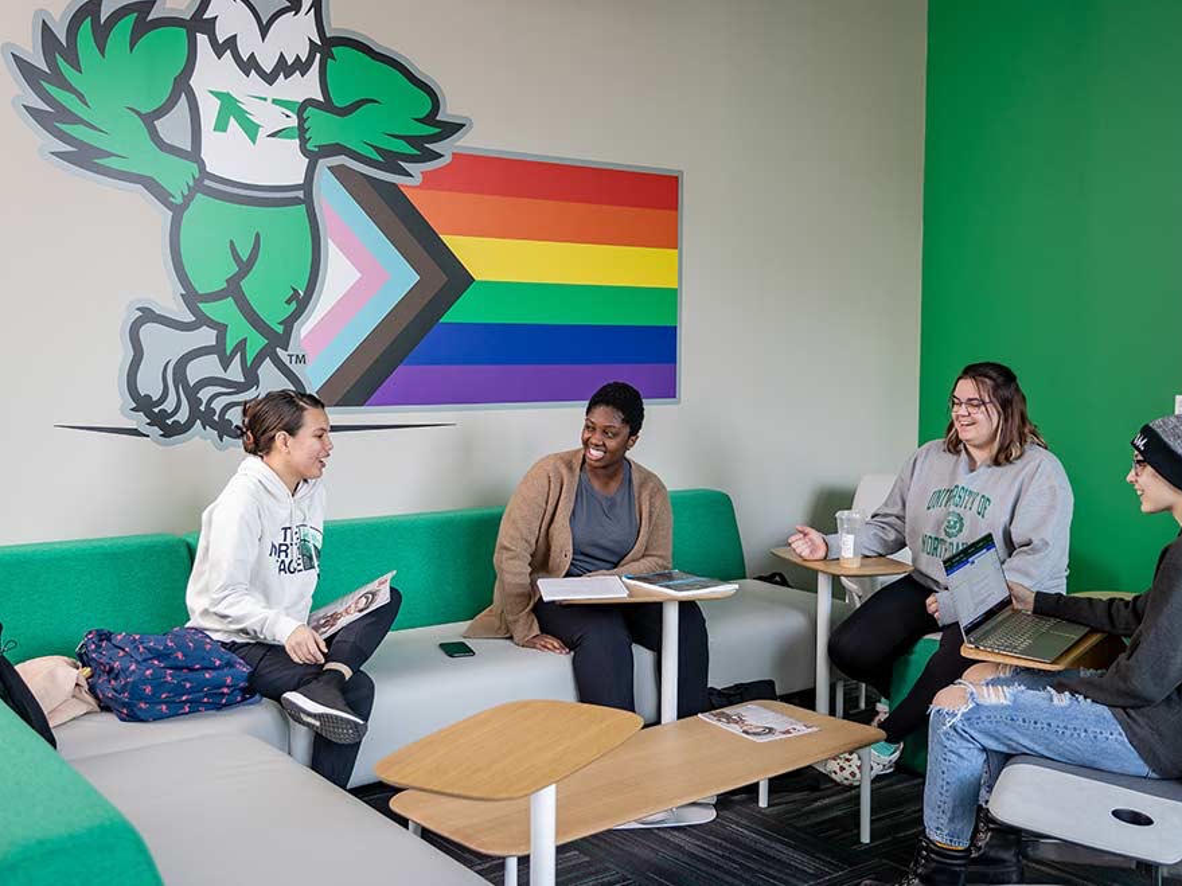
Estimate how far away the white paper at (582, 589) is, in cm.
349.4
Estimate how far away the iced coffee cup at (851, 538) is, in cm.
393.8
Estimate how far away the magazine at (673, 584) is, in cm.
361.1
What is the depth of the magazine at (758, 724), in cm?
325.4
